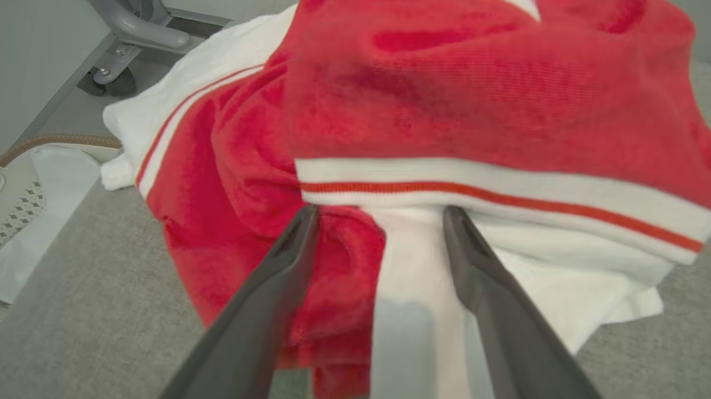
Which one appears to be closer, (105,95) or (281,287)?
(281,287)

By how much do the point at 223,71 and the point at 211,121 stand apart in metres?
0.041

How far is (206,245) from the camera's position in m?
0.110

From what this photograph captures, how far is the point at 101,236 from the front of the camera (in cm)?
14.0

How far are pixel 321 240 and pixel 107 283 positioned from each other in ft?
0.316

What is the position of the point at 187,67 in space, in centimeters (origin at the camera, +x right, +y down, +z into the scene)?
(-9.1, -7.2, 17.0)

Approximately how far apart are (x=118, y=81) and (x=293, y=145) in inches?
28.10

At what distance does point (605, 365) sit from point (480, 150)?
3.32 inches

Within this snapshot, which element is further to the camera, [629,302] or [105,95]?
[105,95]

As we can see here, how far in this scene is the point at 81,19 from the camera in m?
0.518

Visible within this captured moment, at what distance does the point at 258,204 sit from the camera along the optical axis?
10.7cm

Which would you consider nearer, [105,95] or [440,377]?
[440,377]

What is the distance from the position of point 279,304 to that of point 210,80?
4.80 inches

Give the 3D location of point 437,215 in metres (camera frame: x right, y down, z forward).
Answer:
(0.027, 0.005, 0.099)

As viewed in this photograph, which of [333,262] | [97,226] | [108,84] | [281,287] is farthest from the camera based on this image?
[108,84]

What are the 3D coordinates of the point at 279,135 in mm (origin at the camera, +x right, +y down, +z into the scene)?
(-26, -22, 108)

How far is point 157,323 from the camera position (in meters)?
0.116

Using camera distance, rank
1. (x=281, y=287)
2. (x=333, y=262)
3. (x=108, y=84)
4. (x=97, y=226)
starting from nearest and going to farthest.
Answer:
(x=281, y=287) → (x=333, y=262) → (x=97, y=226) → (x=108, y=84)

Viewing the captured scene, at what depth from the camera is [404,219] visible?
9.7 cm

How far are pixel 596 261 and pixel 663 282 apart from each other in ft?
0.133

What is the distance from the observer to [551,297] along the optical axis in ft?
0.306

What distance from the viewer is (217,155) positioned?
11.3 centimetres

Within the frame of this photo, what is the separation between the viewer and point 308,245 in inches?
3.53
